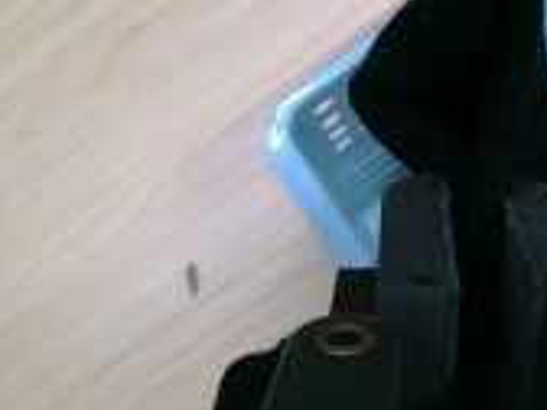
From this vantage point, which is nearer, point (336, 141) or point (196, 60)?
point (336, 141)

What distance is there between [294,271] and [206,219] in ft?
0.159

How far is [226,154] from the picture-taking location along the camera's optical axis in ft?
1.139

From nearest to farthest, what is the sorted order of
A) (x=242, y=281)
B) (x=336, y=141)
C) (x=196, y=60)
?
1. (x=336, y=141)
2. (x=242, y=281)
3. (x=196, y=60)

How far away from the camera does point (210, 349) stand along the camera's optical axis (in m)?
0.332

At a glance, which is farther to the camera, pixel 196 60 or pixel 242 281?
pixel 196 60

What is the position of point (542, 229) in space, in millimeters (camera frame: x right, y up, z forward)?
(36, -3, 91)

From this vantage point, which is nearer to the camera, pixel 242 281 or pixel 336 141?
pixel 336 141

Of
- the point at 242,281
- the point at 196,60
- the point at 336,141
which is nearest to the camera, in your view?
the point at 336,141

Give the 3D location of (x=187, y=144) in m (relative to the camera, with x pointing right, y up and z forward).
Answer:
(-0.039, 0.028, 0.352)

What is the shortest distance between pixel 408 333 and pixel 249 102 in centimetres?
27.6

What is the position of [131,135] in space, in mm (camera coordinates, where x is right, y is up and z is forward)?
(-65, 33, 359)

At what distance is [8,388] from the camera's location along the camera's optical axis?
0.350 m

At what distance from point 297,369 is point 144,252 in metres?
0.282

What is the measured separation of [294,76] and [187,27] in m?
0.059

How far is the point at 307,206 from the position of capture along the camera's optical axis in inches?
9.79

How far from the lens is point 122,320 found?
1.129 ft

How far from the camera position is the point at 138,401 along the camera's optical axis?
0.336 meters

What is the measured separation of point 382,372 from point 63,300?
302 millimetres

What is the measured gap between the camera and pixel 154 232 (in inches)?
13.70

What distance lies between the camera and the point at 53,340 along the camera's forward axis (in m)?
0.349

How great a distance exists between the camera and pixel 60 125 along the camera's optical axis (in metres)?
0.368

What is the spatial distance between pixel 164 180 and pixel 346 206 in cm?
8.9
